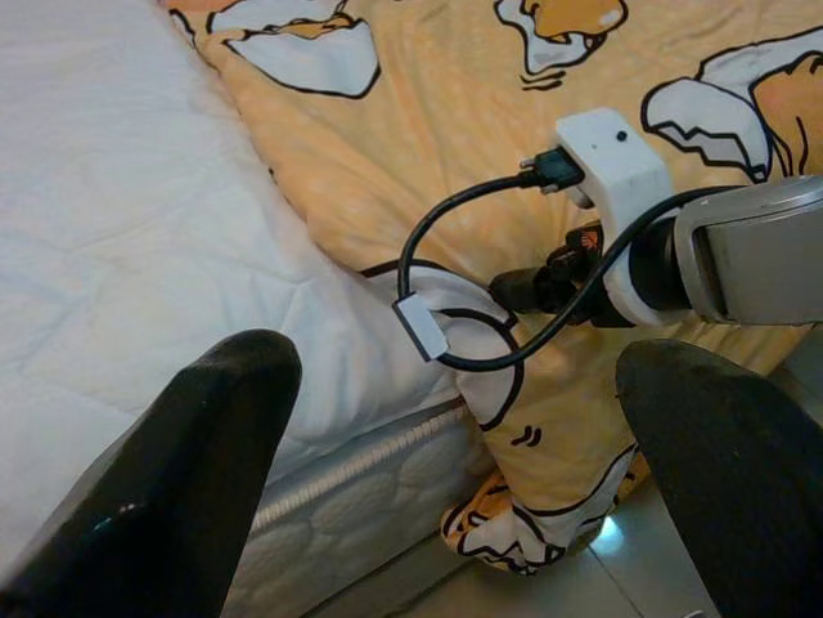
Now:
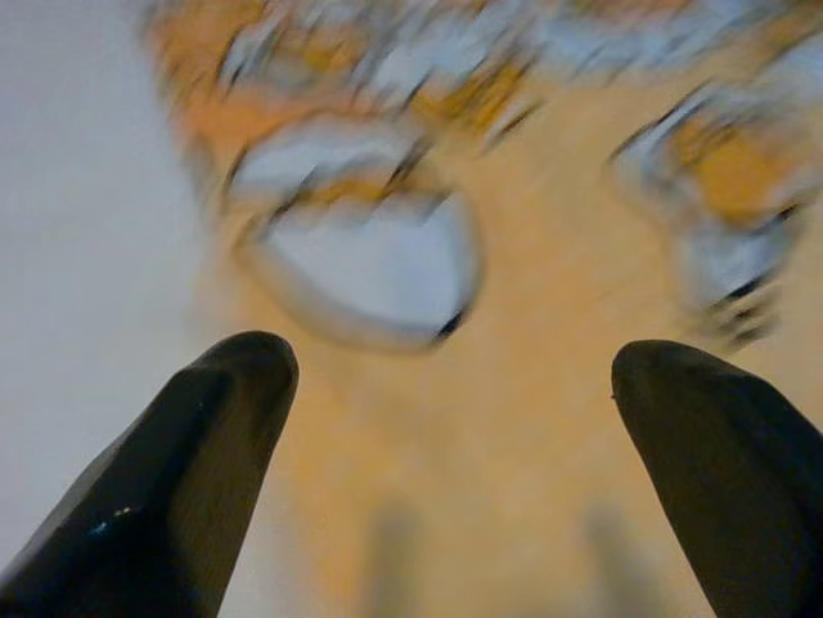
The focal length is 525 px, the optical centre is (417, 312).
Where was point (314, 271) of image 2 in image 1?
[264, 64]
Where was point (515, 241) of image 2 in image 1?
[410, 51]
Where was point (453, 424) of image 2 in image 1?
[363, 136]
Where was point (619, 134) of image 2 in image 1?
out of view
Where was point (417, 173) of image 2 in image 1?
[340, 17]
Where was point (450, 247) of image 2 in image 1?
[363, 55]
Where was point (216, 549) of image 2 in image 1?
on the gripper
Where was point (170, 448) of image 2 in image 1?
on the gripper
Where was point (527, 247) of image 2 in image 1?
[419, 55]
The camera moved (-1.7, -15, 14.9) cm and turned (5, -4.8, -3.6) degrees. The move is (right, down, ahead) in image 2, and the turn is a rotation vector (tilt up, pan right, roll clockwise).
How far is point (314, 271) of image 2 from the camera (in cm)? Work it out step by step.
In image 1: (264, 64)
Lens distortion: small
With the camera's turn undone = (264, 64) rotated by (-5, 4.8, 3.6) degrees = (329, 115)
Shift in y = 115 − 271 = -156 px
Pixels from centre = 115 − 312 = -197 px
Depth = (focal length × move down − pixels from centre × move ahead) ÷ shift = (525 × (-15) − (-197) × 14.9) ÷ (-156) = (-7875 − (-2935.3)) ÷ (-156) = -4939.7 ÷ (-156) = 31.7 cm
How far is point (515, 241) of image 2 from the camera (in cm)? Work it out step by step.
In image 1: (410, 51)
Lens distortion: small
With the camera's turn undone = (410, 51) rotated by (-5, 4.8, 3.6) degrees = (468, 107)
Shift in y = 107 − 241 = -134 px
Pixels from centre = 107 − 312 = -205 px
Depth = (focal length × move down − pixels from centre × move ahead) ÷ shift = (525 × (-15) − (-205) × 14.9) ÷ (-134) = (-7875 − (-3054.5)) ÷ (-134) = -4820.5 ÷ (-134) = 36.0 cm
